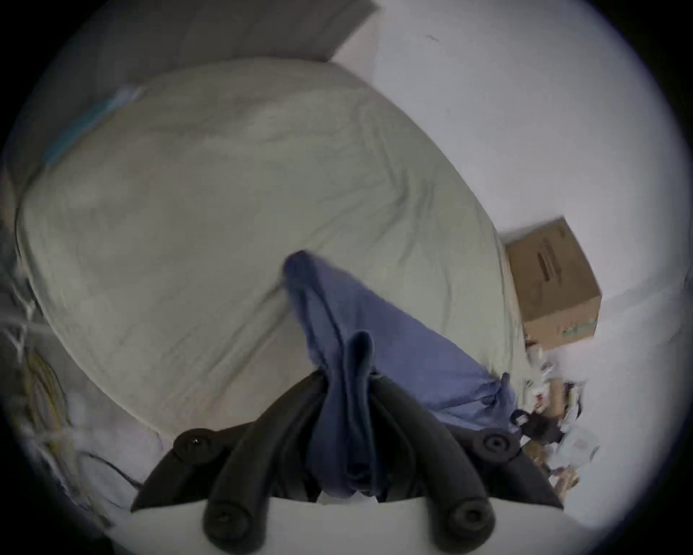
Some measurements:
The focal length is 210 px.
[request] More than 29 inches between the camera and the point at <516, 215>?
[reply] Yes
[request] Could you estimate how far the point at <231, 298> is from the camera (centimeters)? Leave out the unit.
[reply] 13.8
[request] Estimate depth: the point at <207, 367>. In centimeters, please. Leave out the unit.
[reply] 11.1
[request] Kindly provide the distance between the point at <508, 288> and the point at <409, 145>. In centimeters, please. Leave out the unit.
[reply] 65.6
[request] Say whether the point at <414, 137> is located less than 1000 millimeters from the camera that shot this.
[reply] Yes
